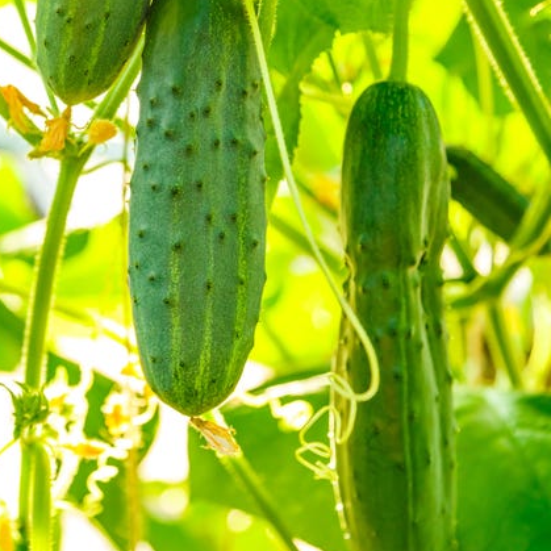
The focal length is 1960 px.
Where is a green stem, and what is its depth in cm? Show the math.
Position in the image: (46, 299)
Opposite edges: (23, 520), (67, 157)
Size in the image = sqrt((67 - 23)**2 + (520 - 157)**2) = 366 px
Actual size ~ 10.6 cm
Distance = focal length * actual size / size in the image = 1960 * 10.6 / 366 = 56.8 cm
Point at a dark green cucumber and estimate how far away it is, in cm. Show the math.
Position in the image: (485, 193)
Opposite edges: (447, 147), (516, 229)
Size in the image = sqrt((516 - 447)**2 + (229 - 147)**2) = 107 px
Actual size ~ 3.4 cm
Distance = focal length * actual size / size in the image = 1960 * 3.4 / 107 = 62.3 cm
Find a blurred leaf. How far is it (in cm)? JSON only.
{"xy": [272, 472], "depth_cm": 68.5}
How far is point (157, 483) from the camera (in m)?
0.778
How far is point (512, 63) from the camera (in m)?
0.570
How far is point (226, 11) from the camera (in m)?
0.509
